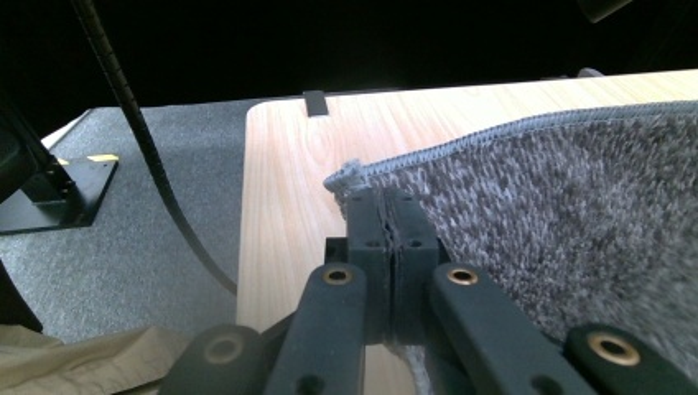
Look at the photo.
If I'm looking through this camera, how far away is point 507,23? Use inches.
46.0 in
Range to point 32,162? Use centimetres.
104.8 cm
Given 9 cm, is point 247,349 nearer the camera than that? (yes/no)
yes
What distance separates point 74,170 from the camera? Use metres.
1.284 m
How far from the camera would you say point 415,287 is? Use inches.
3.2 in
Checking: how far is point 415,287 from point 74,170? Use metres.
1.572 m
